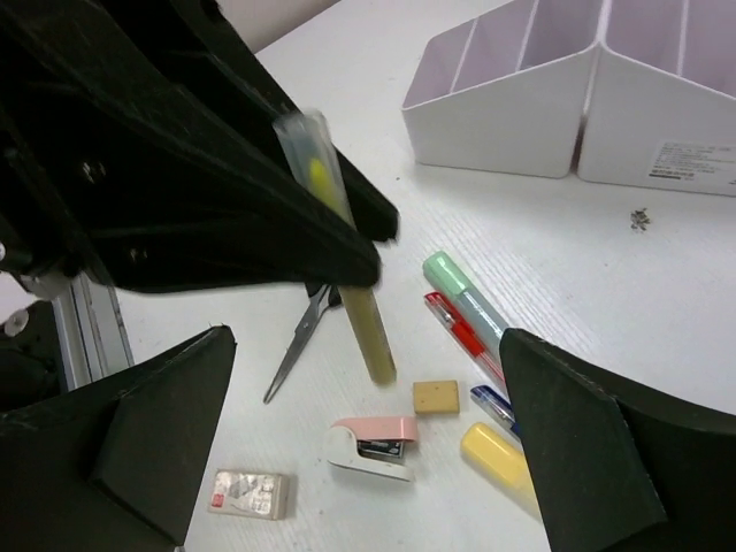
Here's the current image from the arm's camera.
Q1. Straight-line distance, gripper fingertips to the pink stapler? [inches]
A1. 7.7 inches

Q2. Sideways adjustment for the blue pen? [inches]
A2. right 3.6 inches

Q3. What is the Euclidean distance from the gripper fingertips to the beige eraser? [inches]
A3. 7.8 inches

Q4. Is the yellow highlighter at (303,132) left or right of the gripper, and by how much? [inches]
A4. left 0.6 inches

